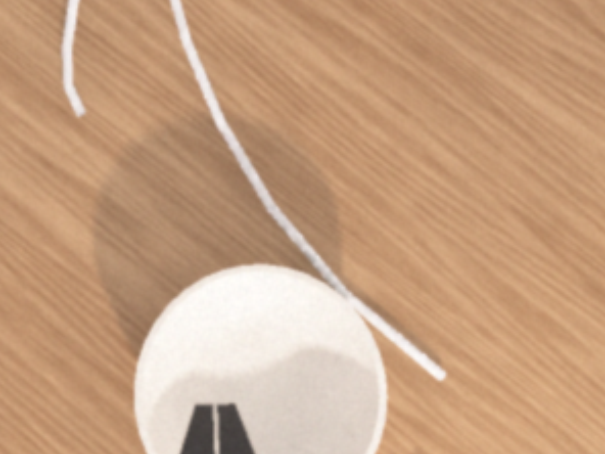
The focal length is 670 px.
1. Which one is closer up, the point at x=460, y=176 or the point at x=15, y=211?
I'd say the point at x=15, y=211.
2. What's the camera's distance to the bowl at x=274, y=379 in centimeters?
30.8 centimetres from the camera.
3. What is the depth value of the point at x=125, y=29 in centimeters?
It's roughly 31.7 centimetres from the lens.
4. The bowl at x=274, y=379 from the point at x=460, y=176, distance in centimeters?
Estimated: 13.4 centimetres.
